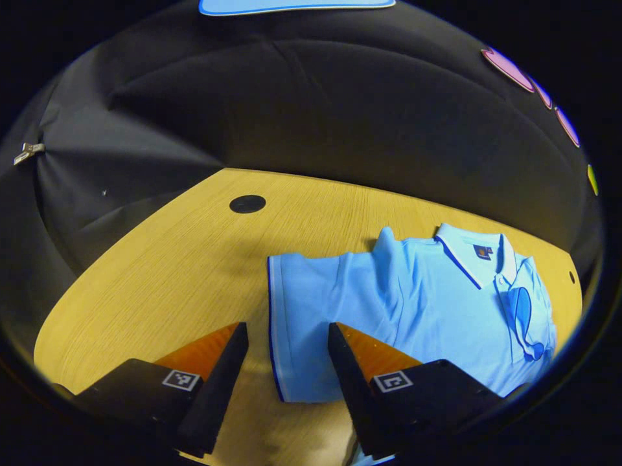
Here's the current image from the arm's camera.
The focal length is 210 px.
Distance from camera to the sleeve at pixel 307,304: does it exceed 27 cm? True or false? false
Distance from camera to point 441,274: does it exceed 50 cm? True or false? false
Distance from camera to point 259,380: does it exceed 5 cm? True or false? true
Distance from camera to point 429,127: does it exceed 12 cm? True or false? true
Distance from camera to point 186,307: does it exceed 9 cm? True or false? true
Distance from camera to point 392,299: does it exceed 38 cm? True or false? false
